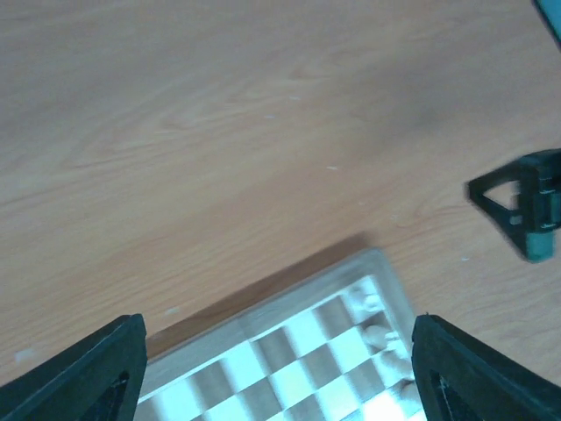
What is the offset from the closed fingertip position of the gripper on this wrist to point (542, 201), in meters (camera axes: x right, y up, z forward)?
(0.147, 0.040, 0.094)

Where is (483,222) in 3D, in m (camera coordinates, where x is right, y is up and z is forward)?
(0.224, -0.011, 0.369)

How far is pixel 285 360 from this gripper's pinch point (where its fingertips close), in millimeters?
213

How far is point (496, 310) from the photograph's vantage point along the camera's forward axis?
13.89 inches

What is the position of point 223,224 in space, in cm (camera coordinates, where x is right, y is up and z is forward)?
(-5.1, -1.2, 32.6)

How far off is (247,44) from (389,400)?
1.223 feet

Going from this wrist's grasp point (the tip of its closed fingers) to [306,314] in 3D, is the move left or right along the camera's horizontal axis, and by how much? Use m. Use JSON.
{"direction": "right", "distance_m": 0.025}

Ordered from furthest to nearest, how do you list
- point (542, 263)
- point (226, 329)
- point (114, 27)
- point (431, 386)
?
point (542, 263) > point (114, 27) > point (226, 329) > point (431, 386)

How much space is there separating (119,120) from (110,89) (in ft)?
0.113

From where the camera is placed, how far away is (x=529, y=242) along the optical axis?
0.659ft

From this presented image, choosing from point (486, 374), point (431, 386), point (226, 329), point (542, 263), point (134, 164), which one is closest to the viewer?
point (486, 374)

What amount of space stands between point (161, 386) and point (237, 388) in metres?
0.061

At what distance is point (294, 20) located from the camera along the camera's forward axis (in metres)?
0.378

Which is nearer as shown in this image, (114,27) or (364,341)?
(364,341)

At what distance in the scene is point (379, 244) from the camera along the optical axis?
34.7 cm

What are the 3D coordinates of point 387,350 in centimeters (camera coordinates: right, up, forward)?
(9.9, -12.3, 30.4)

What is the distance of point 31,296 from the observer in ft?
0.953

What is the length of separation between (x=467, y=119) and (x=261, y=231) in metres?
0.271

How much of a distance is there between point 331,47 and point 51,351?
402 mm

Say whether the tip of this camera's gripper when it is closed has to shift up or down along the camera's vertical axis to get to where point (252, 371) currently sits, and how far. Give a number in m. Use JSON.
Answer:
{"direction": "down", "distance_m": 0.097}

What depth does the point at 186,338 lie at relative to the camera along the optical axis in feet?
0.994

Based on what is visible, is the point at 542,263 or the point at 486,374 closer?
the point at 486,374

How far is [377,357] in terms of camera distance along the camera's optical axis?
0.988 feet

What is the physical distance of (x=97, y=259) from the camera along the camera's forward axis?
0.304 m

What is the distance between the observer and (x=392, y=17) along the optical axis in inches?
15.70

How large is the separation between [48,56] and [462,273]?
46.8cm

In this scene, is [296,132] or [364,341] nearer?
[364,341]
